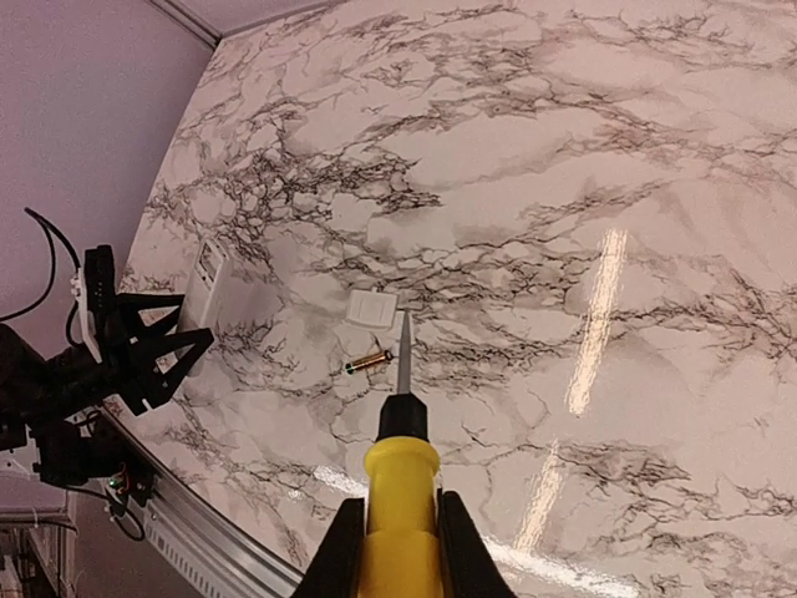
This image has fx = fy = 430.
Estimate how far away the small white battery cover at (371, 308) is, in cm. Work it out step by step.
Actual span: about 3.4 cm
Edges: (367, 328), (375, 292)
Span in pixels = sqrt((375 - 367)^2 + (328 - 292)^2) = 37 px
Depth = focal length * actual span / span in pixels = 430 * 3.4 / 37 = 39.5 cm
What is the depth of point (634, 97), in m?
0.314
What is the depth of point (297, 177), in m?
0.480
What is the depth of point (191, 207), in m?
0.576
